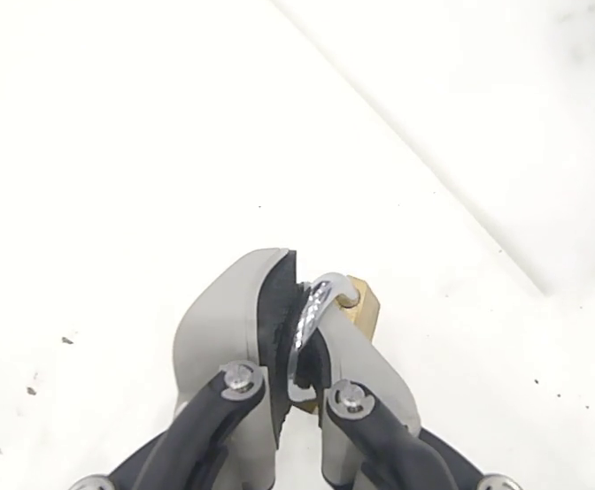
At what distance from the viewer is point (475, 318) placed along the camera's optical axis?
0.166 m

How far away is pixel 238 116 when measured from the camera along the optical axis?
0.631 ft

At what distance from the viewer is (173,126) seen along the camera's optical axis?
19.1cm

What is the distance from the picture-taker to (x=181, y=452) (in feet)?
0.238

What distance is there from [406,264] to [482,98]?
0.281 feet

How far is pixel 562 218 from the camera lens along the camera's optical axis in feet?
0.583

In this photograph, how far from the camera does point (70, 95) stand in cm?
19.6

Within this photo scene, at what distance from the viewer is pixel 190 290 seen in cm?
17.0

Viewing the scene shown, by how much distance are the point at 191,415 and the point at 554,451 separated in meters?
0.148

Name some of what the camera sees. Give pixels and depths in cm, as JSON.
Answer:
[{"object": "shackle", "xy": [312, 319], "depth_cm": 10.6}]

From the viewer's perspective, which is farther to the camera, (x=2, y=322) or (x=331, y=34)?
(x=331, y=34)

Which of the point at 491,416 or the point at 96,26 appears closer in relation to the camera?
the point at 491,416

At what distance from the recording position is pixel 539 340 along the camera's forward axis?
0.164 metres

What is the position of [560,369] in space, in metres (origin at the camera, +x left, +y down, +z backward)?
(-0.105, 0.049, -0.160)

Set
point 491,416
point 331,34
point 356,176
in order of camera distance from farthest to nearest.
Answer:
1. point 331,34
2. point 356,176
3. point 491,416

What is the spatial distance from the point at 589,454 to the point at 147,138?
0.223 m

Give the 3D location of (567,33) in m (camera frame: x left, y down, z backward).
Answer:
(-0.129, -0.101, -0.204)

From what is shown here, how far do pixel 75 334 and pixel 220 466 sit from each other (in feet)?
0.374
